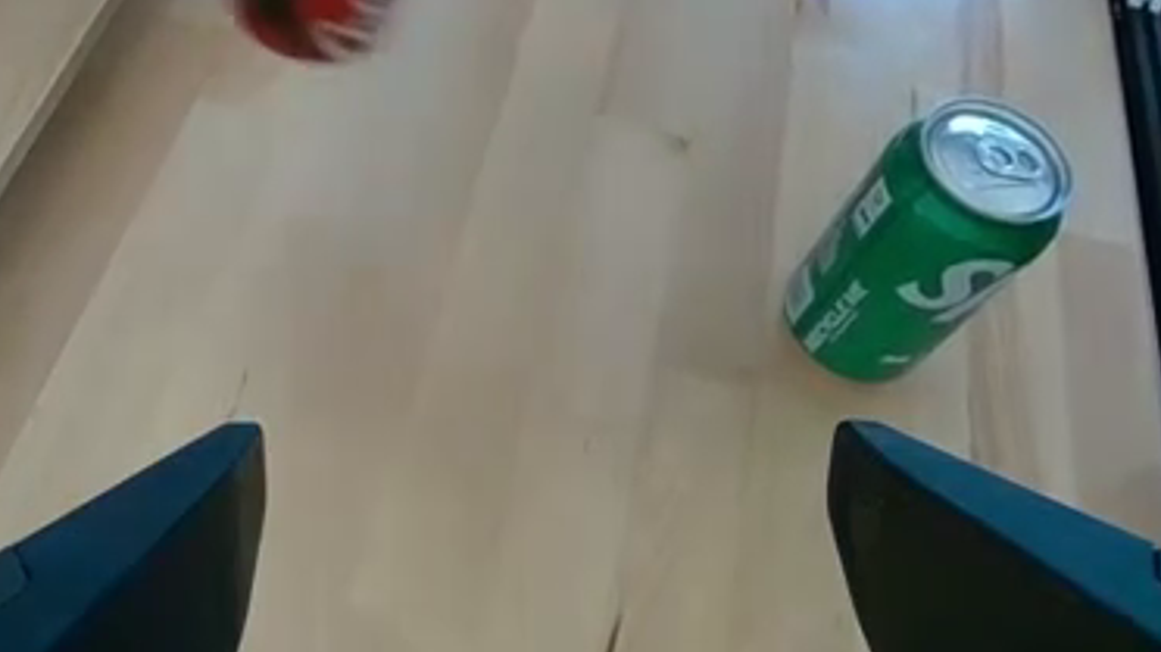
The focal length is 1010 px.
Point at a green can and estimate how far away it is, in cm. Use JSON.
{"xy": [950, 216], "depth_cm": 34.6}
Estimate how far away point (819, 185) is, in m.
0.499
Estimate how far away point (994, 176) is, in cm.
34.7
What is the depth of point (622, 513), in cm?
39.9
